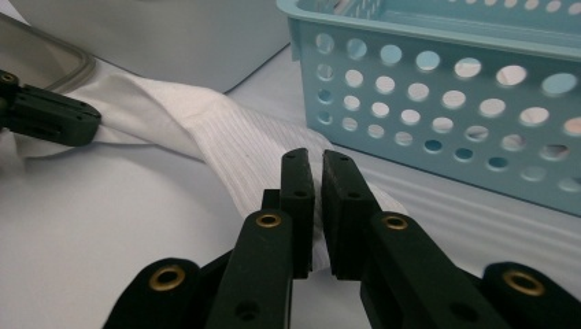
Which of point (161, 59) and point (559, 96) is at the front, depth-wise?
point (559, 96)

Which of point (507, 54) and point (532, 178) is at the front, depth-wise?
point (507, 54)

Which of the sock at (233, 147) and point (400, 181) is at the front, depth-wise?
the sock at (233, 147)

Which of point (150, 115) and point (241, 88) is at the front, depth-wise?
point (150, 115)

